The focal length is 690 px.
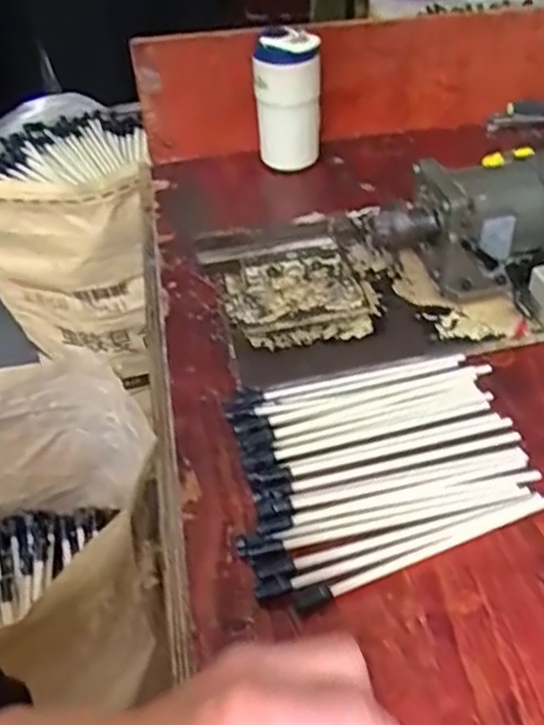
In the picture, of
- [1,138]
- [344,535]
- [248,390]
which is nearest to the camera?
[344,535]

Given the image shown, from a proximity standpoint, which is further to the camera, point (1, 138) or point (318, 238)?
point (1, 138)

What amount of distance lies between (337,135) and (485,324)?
0.45 meters

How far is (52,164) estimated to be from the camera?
39.68 inches

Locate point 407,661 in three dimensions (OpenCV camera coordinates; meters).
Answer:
(0.080, 0.175, 0.412)

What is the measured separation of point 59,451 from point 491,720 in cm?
46.6

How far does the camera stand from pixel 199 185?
0.87 metres

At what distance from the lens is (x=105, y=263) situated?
1.00 meters

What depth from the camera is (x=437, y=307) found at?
0.64m

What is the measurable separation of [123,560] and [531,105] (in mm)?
785

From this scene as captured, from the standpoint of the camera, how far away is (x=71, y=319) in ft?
3.58

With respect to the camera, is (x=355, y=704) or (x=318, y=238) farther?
(x=318, y=238)

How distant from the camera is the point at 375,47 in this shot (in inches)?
33.75

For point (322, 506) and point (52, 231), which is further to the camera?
point (52, 231)

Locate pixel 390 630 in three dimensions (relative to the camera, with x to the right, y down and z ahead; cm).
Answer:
(7.2, 16.3, 42.7)

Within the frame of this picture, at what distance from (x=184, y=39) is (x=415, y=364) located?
0.51m

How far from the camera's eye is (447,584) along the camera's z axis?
445 mm

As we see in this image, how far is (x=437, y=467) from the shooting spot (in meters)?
0.51

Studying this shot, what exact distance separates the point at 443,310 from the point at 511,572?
0.866 ft

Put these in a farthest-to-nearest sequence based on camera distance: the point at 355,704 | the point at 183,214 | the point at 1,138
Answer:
the point at 1,138 > the point at 183,214 > the point at 355,704

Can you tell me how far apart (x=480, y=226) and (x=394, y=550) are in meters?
0.30

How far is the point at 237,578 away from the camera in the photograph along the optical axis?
455 mm

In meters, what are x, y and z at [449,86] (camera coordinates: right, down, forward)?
(0.244, -0.380, 0.919)
